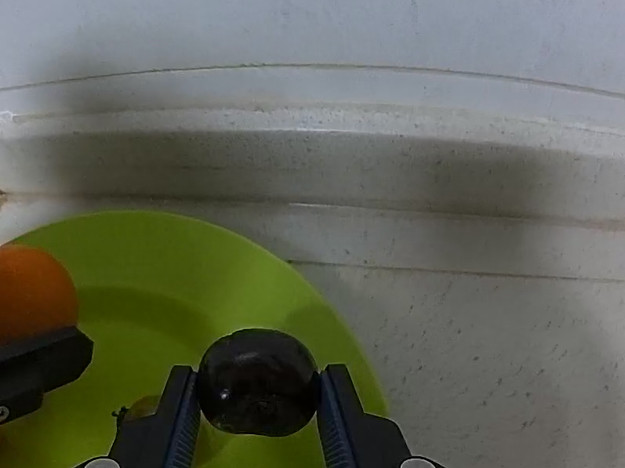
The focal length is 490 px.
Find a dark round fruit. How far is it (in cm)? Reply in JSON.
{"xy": [257, 381], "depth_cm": 11.0}
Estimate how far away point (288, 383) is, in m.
0.110
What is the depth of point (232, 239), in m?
0.178
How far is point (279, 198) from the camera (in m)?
0.208
